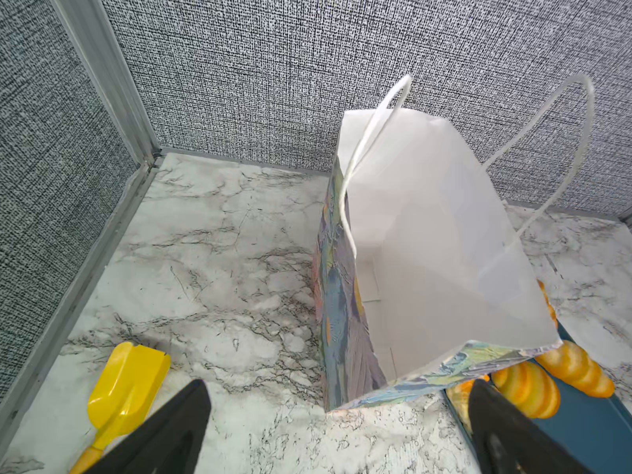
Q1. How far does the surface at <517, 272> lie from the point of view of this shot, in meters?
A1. about 0.182 m

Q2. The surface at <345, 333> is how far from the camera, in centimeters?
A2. about 20.6 cm

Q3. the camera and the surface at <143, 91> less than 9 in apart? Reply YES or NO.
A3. NO

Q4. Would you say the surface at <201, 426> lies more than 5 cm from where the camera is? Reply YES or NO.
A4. YES

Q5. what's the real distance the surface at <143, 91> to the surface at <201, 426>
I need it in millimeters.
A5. about 589 mm

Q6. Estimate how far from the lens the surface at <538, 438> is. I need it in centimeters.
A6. about 6.0 cm

